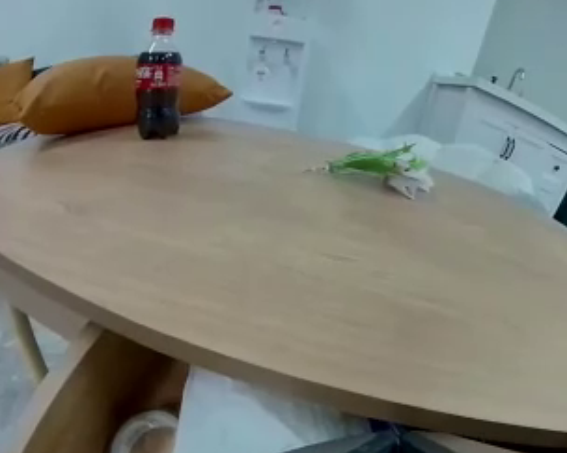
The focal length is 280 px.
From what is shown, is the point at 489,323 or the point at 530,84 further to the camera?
the point at 530,84

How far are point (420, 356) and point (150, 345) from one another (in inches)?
4.60

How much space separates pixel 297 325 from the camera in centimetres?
11.4

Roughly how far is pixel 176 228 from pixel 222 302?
0.258 ft

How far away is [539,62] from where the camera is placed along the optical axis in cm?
138.0

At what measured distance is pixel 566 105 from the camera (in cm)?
146.1

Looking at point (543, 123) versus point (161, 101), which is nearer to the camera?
point (161, 101)

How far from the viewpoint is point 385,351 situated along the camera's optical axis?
100 mm

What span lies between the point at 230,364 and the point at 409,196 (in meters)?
0.247

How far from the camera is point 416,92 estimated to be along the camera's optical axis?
154.1 centimetres

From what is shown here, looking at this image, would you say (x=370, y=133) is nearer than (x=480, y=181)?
No

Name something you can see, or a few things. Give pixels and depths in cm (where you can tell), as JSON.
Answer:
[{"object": "bottle", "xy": [157, 79]}, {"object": "flowers", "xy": [381, 164], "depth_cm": 28.6}]

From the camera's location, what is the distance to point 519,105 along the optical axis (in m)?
1.056

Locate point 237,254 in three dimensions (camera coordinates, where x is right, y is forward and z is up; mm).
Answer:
(-25, 162, -15)

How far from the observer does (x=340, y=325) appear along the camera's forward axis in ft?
0.375

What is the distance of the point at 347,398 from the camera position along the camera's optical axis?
8.6 centimetres

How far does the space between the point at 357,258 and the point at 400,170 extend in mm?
162

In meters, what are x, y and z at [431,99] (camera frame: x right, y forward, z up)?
(0.783, 1.476, 0.780)
